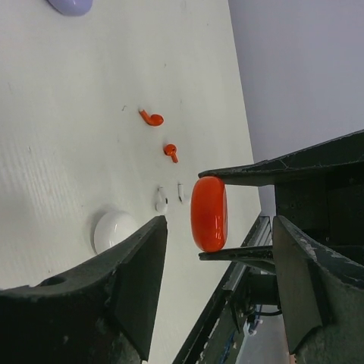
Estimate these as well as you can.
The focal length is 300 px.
The TCP must translate sideways to align with the red earbuds at (152,118), by 8 cm to the left.
Depth-wise, along the approach, the red earbuds at (152,118) lies in front of the fingers by 20 cm.
